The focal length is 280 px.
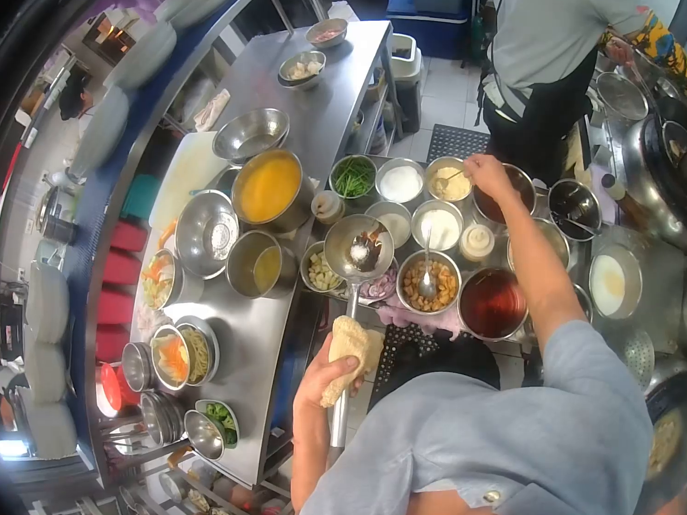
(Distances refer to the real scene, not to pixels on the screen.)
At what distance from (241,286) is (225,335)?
6.53 inches

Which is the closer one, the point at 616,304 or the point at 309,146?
the point at 616,304

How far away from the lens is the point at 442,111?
1.52 m

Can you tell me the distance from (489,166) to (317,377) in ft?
1.59

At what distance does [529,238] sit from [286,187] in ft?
1.73

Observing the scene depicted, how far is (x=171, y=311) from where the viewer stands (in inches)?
32.31

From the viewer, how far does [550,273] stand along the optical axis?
1.101 feet

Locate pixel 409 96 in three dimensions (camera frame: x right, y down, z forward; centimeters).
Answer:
(31.0, -80.7, 121.9)

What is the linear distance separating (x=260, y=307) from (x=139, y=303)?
0.56m

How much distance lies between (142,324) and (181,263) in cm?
36.7

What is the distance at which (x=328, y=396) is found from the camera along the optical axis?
393mm

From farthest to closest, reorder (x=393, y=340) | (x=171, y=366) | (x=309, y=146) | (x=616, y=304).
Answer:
(x=393, y=340) > (x=309, y=146) > (x=171, y=366) > (x=616, y=304)

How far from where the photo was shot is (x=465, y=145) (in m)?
1.41

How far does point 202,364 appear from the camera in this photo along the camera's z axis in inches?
25.67

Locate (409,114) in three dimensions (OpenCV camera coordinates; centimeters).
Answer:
(33.8, -76.8, 134.9)

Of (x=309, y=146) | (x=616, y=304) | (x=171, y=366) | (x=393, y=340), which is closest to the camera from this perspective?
(x=616, y=304)

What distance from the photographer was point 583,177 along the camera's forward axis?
56.1 cm

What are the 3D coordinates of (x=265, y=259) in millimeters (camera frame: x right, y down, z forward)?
(-201, 4, 712)

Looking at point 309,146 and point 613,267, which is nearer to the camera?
point 613,267

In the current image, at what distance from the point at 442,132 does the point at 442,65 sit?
589mm

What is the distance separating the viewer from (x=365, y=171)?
28.70 inches

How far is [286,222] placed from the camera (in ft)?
2.28

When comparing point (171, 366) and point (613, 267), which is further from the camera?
point (171, 366)
